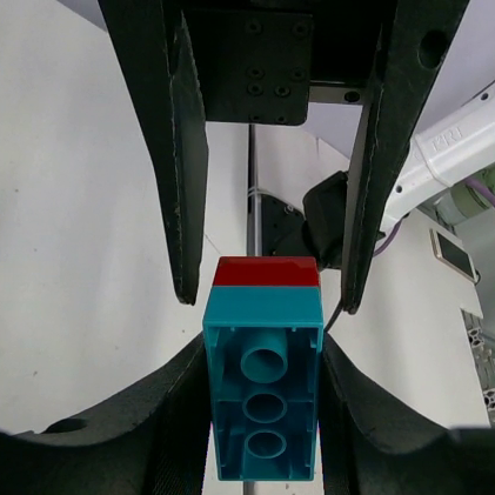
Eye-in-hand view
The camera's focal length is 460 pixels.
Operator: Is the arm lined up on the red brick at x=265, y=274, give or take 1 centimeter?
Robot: No
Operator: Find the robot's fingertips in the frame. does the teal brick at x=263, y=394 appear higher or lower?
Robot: Lower
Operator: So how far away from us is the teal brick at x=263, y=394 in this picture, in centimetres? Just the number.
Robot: 13.4
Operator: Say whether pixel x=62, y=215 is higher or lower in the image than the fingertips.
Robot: Higher
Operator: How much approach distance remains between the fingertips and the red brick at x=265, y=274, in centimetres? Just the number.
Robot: 0.9
